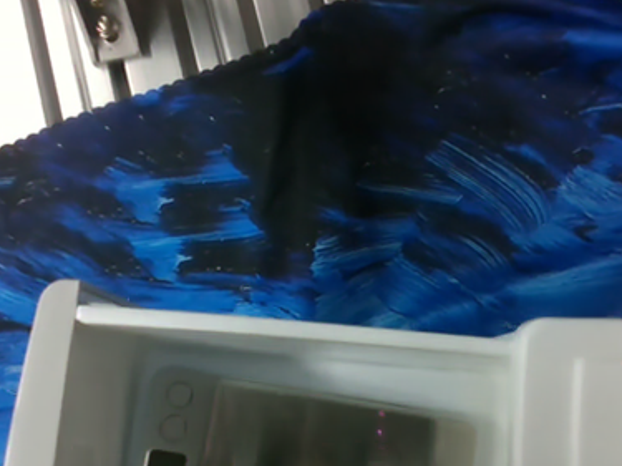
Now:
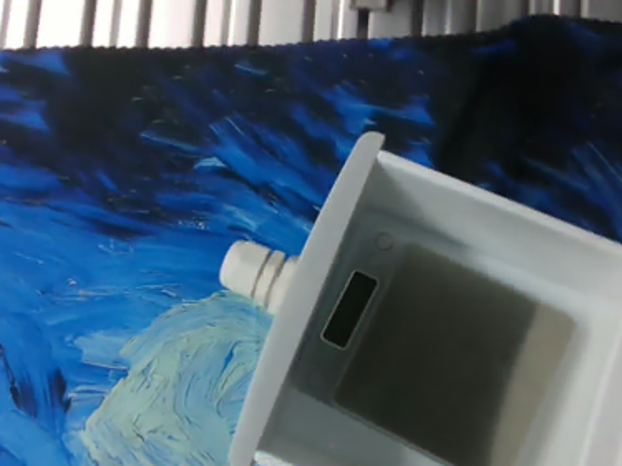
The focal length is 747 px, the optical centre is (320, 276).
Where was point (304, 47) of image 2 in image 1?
[51, 132]
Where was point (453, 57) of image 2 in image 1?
[245, 88]
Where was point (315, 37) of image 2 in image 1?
[64, 115]
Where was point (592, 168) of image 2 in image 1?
[459, 171]
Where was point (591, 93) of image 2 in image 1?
[428, 79]
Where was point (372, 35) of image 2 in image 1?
[135, 91]
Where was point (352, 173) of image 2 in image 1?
[42, 356]
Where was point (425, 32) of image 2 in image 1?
[201, 67]
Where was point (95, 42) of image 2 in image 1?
out of view
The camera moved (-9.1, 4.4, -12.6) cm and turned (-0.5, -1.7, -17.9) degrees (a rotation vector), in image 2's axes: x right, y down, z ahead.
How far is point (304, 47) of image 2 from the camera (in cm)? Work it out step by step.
Same point in image 1: (51, 132)
Lens distortion: small
Corrected for the turn = (51, 132) rotated by (0.5, 1.7, 17.9) degrees = (132, 55)
Disparity in x = 132 − 304 = -172 px
Pixels from centre = 132 − 320 = -188 px
Depth = (focal length × move right − pixels from centre × move ahead) ÷ disparity = (747 × (-9.1) − (-188) × (-12.6)) ÷ (-172) = (-6797.7 − 2368.8) ÷ (-172) = -9166.5 ÷ (-172) = 53.3 cm
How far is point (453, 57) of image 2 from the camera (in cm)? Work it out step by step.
Same point in image 1: (245, 88)
Lens distortion: small
Corrected for the turn = (245, 88) rotated by (0.5, 1.7, 17.9) degrees = (329, 71)
Disparity in x = 329 − 453 = -124 px
Pixels from centre = 329 − 320 = 9 px
Depth = (focal length × move right − pixels from centre × move ahead) ÷ disparity = (747 × (-9.1) − 9 × (-12.6)) ÷ (-124) = (-6797.7 − (-113.4)) ÷ (-124) = -6684.3 ÷ (-124) = 53.9 cm
